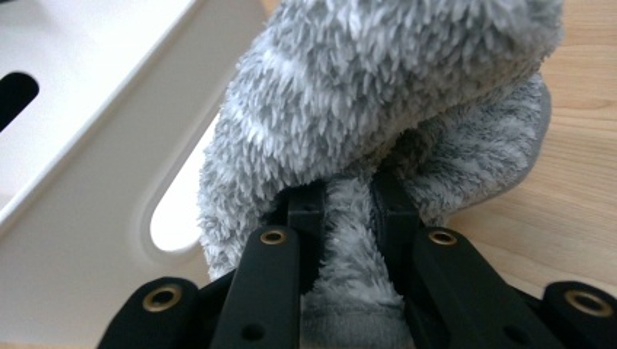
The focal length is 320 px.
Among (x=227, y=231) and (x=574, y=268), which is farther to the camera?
(x=574, y=268)

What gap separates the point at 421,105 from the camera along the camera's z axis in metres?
0.070

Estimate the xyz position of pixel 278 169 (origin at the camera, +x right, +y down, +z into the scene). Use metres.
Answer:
(-0.007, -0.001, 0.077)

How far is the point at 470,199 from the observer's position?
9.7 centimetres

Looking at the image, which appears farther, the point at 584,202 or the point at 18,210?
the point at 584,202

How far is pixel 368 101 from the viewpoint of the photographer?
67mm

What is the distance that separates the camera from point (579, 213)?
0.166 metres

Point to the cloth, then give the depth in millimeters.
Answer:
[379,87], 65 millimeters

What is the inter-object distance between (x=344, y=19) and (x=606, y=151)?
0.200 m

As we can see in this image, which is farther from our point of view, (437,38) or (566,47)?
(566,47)

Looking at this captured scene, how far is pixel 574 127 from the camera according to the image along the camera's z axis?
0.629 feet

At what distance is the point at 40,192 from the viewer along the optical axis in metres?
0.102

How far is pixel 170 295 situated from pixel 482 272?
60 mm

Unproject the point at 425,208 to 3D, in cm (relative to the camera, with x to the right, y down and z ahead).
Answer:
(3.6, 1.1, 9.7)

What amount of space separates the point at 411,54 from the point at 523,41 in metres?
0.020

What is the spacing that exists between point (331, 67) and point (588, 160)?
0.633 ft

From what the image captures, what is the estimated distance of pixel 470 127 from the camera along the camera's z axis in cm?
10.0

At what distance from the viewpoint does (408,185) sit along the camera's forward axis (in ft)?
0.332
